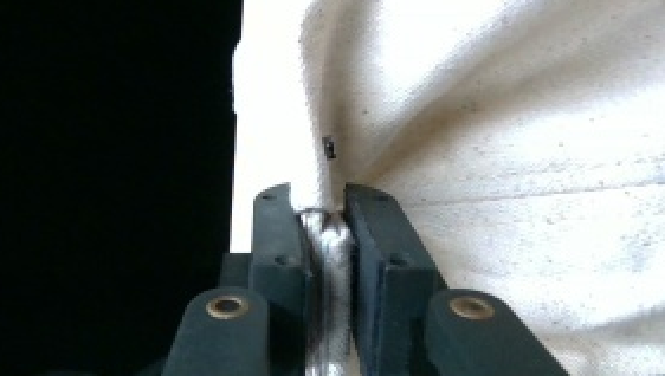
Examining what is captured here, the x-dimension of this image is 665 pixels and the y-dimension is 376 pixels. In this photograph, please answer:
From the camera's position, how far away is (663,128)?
17.7 cm

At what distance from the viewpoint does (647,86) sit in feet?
0.580

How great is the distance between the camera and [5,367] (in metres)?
0.930

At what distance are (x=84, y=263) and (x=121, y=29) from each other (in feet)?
1.649

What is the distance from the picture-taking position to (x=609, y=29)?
170mm

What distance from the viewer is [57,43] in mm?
980

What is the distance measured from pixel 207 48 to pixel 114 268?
53.8cm

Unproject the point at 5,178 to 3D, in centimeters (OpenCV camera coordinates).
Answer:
(-62.9, -1.8, 92.6)

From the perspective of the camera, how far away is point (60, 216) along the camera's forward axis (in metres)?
0.987

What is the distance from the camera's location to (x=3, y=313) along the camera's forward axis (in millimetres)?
926

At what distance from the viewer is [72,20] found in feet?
3.268

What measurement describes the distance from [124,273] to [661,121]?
1.065 m

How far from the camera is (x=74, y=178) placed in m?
1.001

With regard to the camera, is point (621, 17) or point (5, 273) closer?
point (621, 17)

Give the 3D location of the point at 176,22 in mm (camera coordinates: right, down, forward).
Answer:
(-352, -373, 1129)

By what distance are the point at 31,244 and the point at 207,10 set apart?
2.111ft

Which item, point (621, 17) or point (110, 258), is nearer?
point (621, 17)

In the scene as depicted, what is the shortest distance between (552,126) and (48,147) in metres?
1.020

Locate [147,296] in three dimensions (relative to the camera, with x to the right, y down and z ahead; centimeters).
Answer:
(-40.7, 24.0, 109.3)

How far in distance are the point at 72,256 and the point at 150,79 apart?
0.413 metres
